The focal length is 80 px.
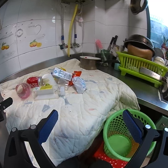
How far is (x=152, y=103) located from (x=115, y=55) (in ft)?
1.893

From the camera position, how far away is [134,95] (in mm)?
347

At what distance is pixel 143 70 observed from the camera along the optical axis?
0.422 meters

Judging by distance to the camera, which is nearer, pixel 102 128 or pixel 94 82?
pixel 102 128

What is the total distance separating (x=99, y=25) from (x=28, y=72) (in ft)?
2.557

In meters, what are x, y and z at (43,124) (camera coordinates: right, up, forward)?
(-0.047, -0.045, 0.073)

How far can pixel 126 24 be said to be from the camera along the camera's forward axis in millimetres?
576

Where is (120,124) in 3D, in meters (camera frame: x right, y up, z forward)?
(0.208, -0.231, 0.384)

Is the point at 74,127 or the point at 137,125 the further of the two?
the point at 74,127

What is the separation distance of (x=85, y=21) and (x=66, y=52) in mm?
393

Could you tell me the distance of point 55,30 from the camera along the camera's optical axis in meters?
0.513

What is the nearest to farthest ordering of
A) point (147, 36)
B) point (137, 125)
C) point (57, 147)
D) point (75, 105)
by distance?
point (137, 125), point (57, 147), point (75, 105), point (147, 36)

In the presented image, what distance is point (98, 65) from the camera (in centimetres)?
64.8

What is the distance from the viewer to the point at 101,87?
41.0cm

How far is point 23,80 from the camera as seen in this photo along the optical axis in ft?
1.397

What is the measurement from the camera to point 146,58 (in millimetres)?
400

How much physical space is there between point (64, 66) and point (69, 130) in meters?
0.566
